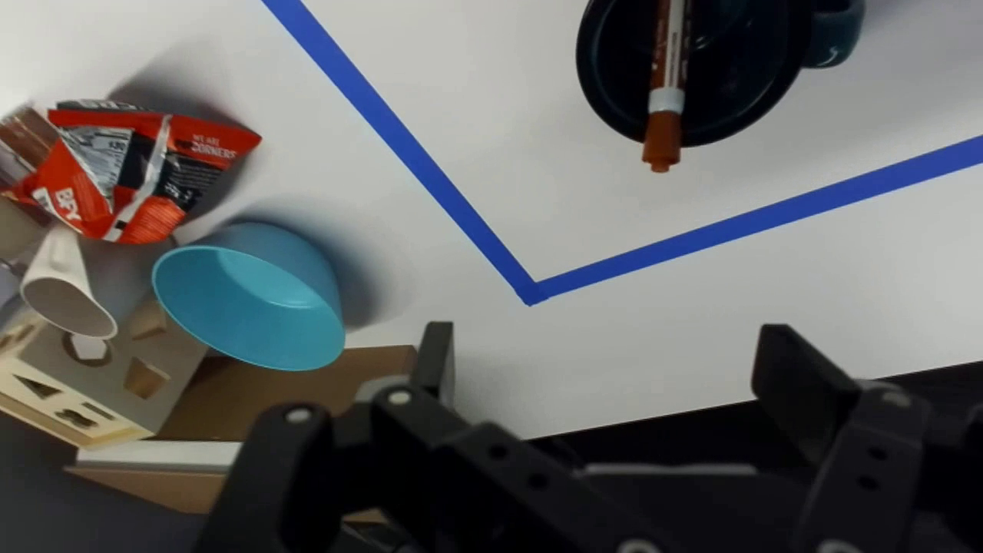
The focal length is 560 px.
To bring the light-blue bowl near (243,285) to the blue tape near (957,156), should the robot move it toward the left or the right side of the image?
(a) right
(b) left
Answer: a
in this photo, which way does the blue tape near (957,156) have to slide to end up at the white cup near (87,279): right or left?
(a) right
(b) left
Answer: b
Can you confirm whether the light-blue bowl near (243,285) is wider than 120 mm?
(a) No
(b) Yes
Answer: b
relative to the camera, is the light-blue bowl near (243,285) farther or closer than the blue tape near (957,156)?
(a) farther
(b) closer
Answer: a
If the light-blue bowl near (243,285) were slid to the blue tape near (957,156), which way would it move in the image, down or up?
(a) down
(b) up
Answer: b
The blue tape near (957,156) remains still. In the picture, must the white cup near (87,279) travel down or up to get to it?
(a) down
(b) up
Answer: b
